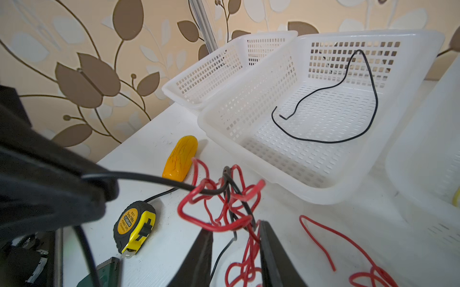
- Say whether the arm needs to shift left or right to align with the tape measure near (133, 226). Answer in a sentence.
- To reach the tape measure near (133, 226), the hand has to go left.
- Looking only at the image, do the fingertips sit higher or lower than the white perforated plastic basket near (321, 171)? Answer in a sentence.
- In the image, the fingertips appear lower than the white perforated plastic basket near (321, 171).
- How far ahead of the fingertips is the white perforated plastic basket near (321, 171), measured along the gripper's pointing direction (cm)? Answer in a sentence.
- The fingertips would draw even with the white perforated plastic basket near (321, 171) after a forward move of 15.1 cm.
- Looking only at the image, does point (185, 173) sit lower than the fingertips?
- No.
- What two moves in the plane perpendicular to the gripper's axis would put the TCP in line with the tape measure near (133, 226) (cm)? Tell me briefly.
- Shift 17.2 cm to the left and 16.0 cm down.
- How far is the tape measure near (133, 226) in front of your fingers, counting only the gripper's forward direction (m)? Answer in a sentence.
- For the fingertips to be even with the tape measure near (133, 226), the arm must advance 0.122 m.
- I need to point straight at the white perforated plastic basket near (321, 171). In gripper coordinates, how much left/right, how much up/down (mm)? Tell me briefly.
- It's 144 mm to the right and 77 mm down.
